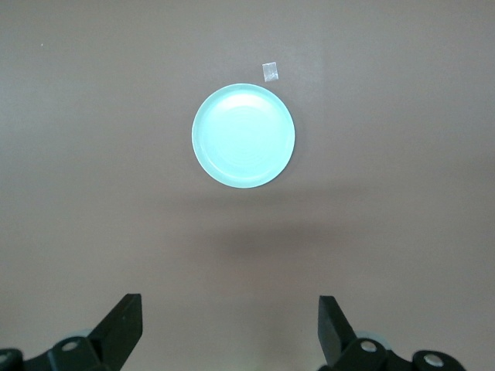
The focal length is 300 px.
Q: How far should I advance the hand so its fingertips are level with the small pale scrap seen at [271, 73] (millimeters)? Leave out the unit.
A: 377
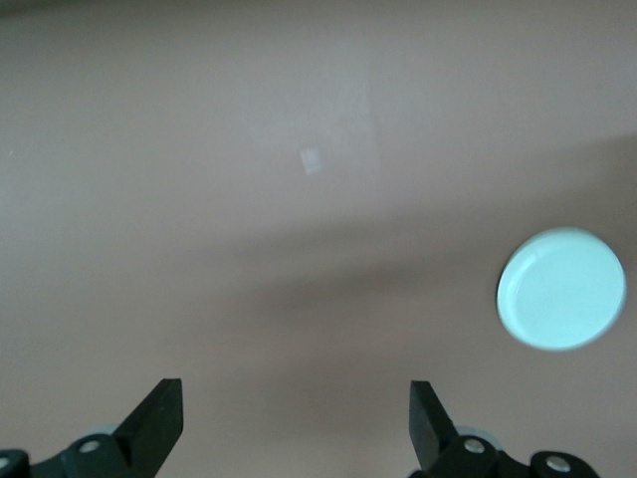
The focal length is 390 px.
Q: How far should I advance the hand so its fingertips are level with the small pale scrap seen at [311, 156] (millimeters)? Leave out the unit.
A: 381
